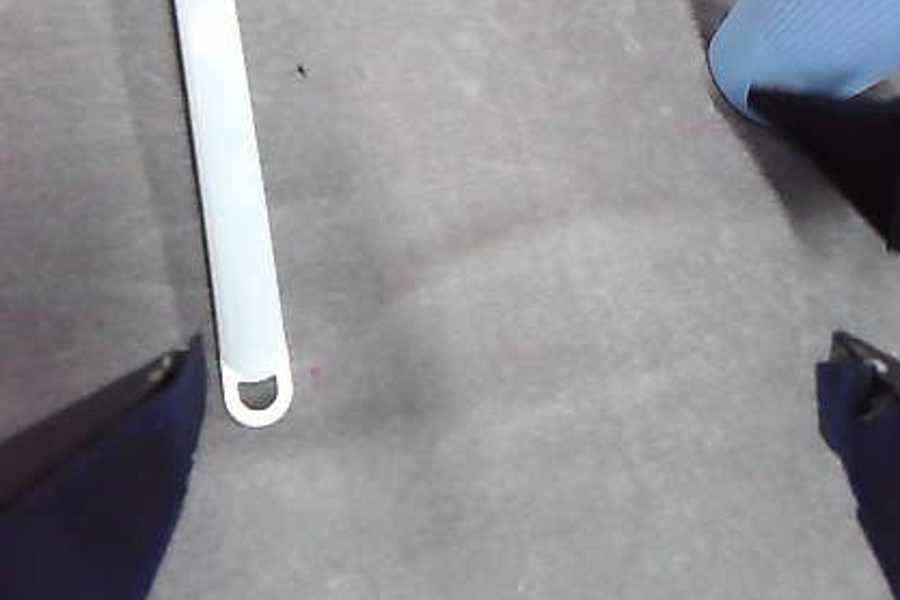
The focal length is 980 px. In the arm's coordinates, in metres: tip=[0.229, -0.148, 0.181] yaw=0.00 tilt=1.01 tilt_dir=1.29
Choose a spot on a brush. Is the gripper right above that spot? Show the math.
Brush: pixel (219, 147)
Where the gripper would land: (260, 598)
Error right in the picture ~ -0.036 m
Error up in the picture ~ 0.121 m
Picture right, in the arm's axes = (cos(yaw), sin(yaw)) = (cos(0.00), sin(0.00)) = (1.000, 0.000)
Picture up, in the arm's axes = (-sin(yaw), cos(yaw)) = (0.000, 1.000)
Move = error right * picture right + error up * picture up = -0.036 * (1.000, 0.000) + 0.121 * (0.000, 1.000) = (-0.036, 0.121) m
Goal = tip + move = (0.229, -0.148) + (-0.036, 0.121) = (0.193, -0.027) m
Distance to move = sqrt((-0.036)**2 + 0.121**2) = 0.126 m
Lined up (within 0.02 m)? 0.126 >= 0.02, so no
